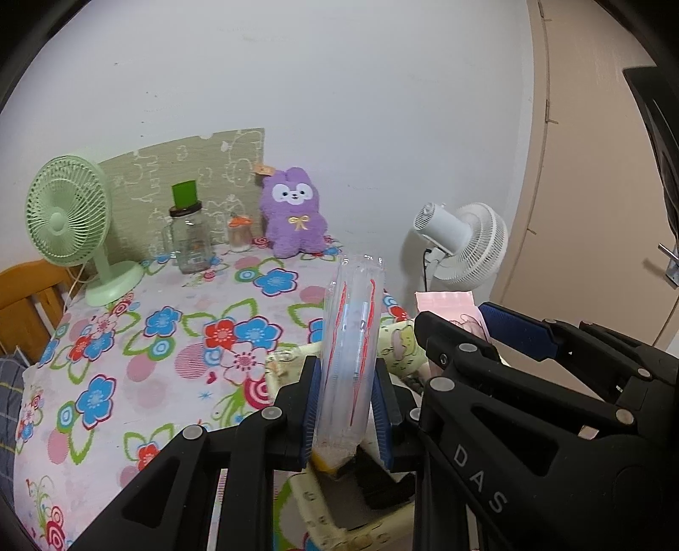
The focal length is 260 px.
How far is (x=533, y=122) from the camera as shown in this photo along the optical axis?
2.256 ft

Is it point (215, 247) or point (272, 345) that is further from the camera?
point (215, 247)

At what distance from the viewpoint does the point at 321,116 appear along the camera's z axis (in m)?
0.54

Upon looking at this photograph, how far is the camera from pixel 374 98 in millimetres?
550

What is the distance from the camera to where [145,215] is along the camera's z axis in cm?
48.8

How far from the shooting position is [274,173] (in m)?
0.56

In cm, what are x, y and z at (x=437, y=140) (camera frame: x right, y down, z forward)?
(30.2, -49.5, 68.3)

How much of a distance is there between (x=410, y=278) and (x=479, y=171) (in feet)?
1.65

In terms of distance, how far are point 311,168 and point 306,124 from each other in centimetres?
12.0

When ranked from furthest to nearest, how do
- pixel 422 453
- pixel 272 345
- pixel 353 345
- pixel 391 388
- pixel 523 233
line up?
pixel 523 233 → pixel 272 345 → pixel 353 345 → pixel 391 388 → pixel 422 453

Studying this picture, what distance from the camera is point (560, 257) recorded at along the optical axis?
0.77m

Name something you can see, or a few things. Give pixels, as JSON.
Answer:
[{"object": "clear bag", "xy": [354, 334]}]

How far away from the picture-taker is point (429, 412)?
64 mm

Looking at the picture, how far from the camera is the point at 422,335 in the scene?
127 mm

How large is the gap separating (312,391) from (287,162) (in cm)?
62.2

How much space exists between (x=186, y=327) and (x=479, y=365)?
15.78 inches

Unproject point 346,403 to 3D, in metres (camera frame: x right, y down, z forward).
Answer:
(0.002, 0.044, 0.100)

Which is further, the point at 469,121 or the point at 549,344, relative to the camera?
the point at 469,121
